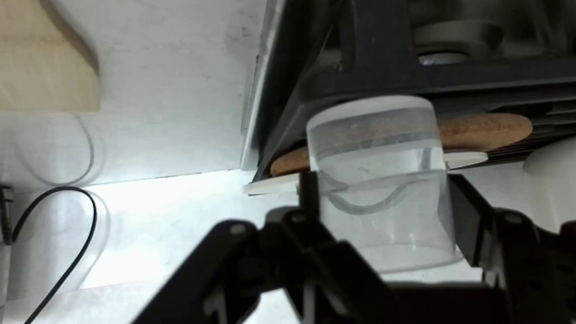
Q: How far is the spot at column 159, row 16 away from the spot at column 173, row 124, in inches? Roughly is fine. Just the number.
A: 7
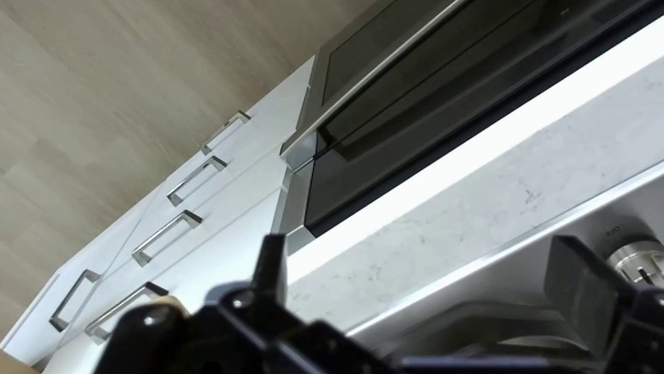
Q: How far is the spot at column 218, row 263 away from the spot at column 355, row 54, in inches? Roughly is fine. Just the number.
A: 22
